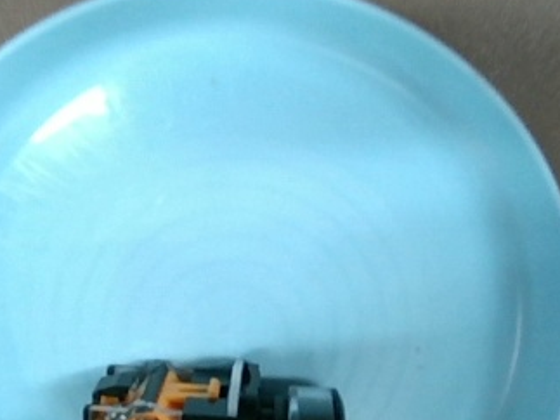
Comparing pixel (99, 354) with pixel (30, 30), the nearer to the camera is pixel (30, 30).
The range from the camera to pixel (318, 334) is 19 centimetres.
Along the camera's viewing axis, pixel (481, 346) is 19 centimetres out.
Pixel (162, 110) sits 18 centimetres from the camera.
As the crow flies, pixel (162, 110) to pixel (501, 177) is 9 centimetres.
